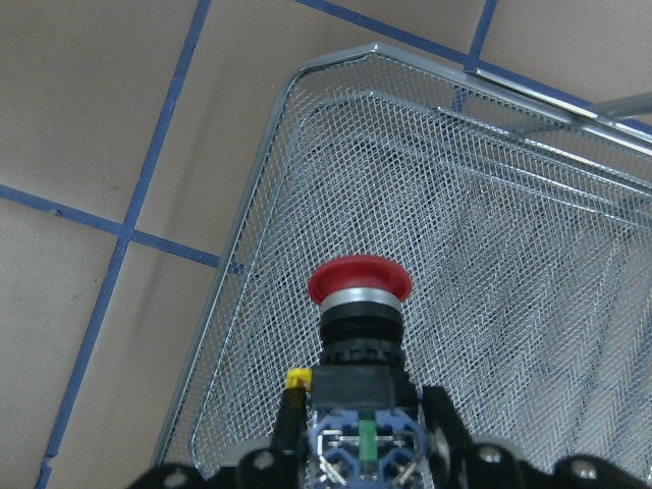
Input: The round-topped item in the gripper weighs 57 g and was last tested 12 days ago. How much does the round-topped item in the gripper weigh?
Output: It weighs 57 g.
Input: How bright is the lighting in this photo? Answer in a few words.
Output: Rather dim and muted.
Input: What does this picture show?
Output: A gripper holds a red mushroom-shaped push button over a silver mesh basket, which sits on a beige surface marked with blue lines.
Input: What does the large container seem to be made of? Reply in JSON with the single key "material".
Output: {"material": "metal mesh"}
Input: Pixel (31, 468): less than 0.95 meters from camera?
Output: yes
